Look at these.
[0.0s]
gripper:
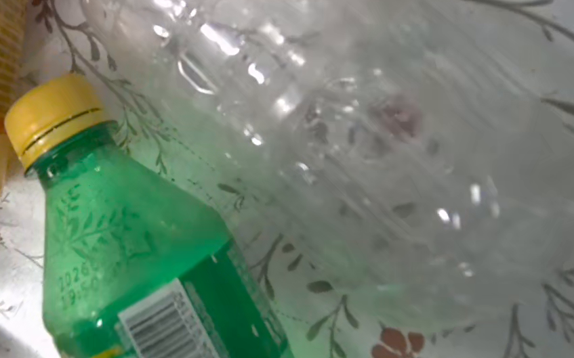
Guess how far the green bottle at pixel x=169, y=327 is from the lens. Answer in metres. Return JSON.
{"answer_m": 0.105}
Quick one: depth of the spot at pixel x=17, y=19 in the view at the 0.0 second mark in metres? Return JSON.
{"answer_m": 0.128}
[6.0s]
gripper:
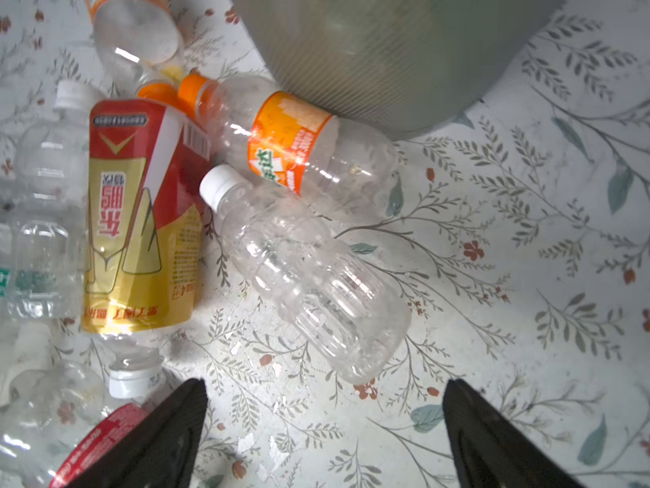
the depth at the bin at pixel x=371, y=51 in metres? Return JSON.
{"answer_m": 0.133}
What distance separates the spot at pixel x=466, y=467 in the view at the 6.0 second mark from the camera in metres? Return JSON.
{"answer_m": 0.082}
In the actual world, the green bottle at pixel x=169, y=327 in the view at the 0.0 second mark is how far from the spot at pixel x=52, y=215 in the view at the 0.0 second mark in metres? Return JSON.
{"answer_m": 0.045}
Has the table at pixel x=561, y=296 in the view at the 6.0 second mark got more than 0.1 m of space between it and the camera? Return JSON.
{"answer": true}
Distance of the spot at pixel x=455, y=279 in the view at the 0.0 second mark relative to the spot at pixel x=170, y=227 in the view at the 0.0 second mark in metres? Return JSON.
{"answer_m": 0.064}
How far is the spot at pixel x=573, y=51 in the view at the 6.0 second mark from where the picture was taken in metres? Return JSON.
{"answer_m": 0.211}
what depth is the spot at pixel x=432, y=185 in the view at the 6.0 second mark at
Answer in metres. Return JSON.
{"answer_m": 0.215}
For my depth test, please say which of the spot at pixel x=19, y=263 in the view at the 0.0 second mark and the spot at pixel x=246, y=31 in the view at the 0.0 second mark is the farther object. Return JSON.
{"answer": "spot at pixel x=19, y=263 in the view at the 0.0 second mark"}
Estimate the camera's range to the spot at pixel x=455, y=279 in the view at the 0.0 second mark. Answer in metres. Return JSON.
{"answer_m": 0.115}
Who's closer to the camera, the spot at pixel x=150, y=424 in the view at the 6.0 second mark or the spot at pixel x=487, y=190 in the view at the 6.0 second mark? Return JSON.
{"answer": "spot at pixel x=150, y=424 in the view at the 6.0 second mark"}
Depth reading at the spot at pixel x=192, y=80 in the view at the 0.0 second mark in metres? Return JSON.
{"answer_m": 0.112}
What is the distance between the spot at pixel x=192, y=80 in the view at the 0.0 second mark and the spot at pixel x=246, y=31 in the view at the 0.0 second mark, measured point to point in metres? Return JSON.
{"answer_m": 0.016}
